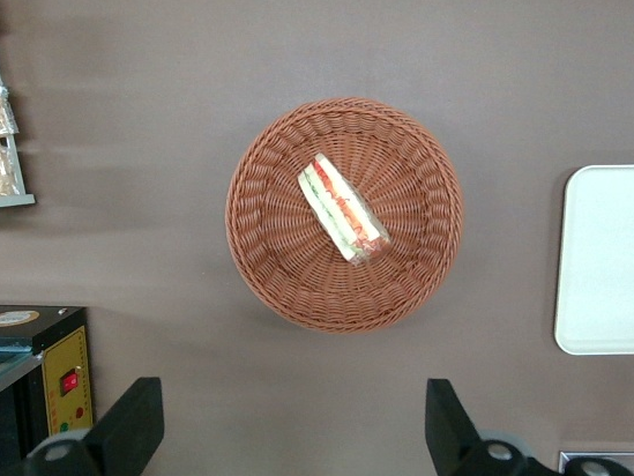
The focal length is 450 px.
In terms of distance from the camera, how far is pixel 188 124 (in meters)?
0.598

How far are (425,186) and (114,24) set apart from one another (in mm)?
450

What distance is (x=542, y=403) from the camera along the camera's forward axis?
0.643 metres

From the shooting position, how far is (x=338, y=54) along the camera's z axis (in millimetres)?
575

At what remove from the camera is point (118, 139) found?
1.984 ft

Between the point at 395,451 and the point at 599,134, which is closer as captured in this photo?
the point at 599,134

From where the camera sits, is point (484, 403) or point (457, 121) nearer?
point (457, 121)

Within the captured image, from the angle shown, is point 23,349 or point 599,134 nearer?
point 23,349

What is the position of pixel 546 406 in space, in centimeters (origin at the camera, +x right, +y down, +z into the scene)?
(33.8, 24.7, 64.3)

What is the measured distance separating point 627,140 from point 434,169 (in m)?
0.271

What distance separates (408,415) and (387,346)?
114 mm

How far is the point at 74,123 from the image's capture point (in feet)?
1.980

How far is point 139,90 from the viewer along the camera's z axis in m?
0.593

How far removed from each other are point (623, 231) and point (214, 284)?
56.8cm

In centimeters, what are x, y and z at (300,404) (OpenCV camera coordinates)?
(-2.3, 24.6, 65.8)

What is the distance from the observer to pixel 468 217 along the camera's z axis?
0.603 m

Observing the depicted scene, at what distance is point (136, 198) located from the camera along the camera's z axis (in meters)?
0.617

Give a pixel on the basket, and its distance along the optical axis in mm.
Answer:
(269, 259), 606 mm
